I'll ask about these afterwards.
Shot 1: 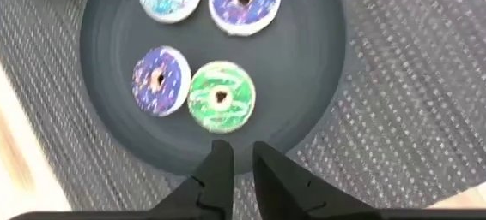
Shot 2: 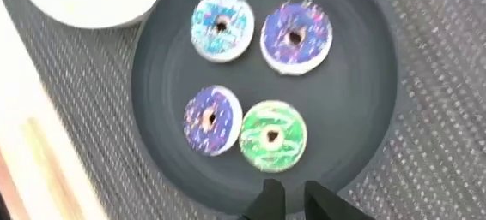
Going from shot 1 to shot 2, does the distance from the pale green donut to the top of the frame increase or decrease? Increase
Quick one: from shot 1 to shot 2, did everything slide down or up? Down
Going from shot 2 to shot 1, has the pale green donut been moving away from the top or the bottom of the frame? The bottom
